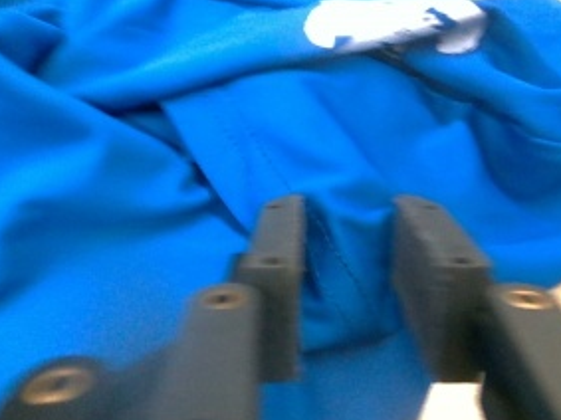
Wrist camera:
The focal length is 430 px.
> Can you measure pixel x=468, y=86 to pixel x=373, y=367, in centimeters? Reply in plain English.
The distance of pixel x=468, y=86 from pixel x=373, y=367 is about 10.1 cm.
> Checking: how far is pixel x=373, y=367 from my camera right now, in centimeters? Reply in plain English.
The estimated depth of pixel x=373, y=367 from the camera is 9.5 cm.
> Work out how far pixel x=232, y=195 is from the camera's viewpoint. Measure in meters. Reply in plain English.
The camera sees pixel x=232, y=195 at a depth of 0.125 m.
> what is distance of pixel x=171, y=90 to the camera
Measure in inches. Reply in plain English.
The range from the camera to pixel x=171, y=90 is 6.1 in.
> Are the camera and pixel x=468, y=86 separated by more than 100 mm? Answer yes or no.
yes
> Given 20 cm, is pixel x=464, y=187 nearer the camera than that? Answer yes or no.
yes
